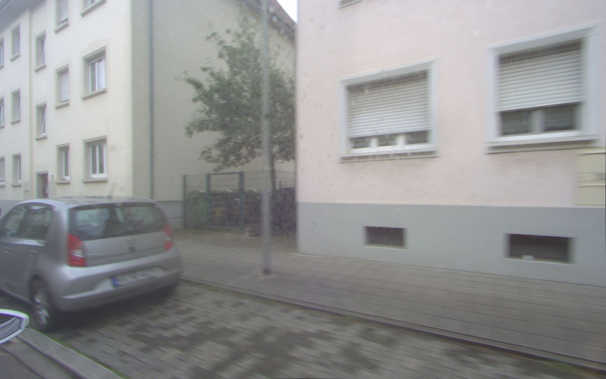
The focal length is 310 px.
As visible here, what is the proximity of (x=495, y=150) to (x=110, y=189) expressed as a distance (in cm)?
1160

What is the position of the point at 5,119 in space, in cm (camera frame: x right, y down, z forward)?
(-1678, -413, 1748)

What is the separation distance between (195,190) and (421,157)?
9.26m

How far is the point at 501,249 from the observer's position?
4.92 meters

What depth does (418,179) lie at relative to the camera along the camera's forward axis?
18.5 ft

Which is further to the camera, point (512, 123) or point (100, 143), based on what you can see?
point (100, 143)

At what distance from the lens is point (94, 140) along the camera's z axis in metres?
11.6

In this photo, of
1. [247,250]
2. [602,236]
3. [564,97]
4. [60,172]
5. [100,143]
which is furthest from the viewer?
[60,172]

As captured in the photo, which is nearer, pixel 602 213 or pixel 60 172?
pixel 602 213

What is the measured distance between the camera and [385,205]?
592cm

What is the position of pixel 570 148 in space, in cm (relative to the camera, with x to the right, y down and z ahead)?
(389, -65, 451)

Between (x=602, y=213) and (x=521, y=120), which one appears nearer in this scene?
(x=602, y=213)

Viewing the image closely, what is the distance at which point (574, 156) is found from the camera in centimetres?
451

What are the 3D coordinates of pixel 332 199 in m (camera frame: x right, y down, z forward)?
(0.62, 0.08, 6.58)

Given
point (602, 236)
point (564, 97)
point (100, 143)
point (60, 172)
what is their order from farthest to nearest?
1. point (60, 172)
2. point (100, 143)
3. point (564, 97)
4. point (602, 236)

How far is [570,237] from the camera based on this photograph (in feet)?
14.7

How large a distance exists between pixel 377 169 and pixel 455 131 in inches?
58.6

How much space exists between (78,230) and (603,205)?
679 cm

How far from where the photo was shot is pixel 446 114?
17.7 feet

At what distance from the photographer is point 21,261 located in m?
3.81

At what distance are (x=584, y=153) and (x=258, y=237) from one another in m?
7.55

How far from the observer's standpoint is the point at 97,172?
12298 millimetres

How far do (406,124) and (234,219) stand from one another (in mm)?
8426
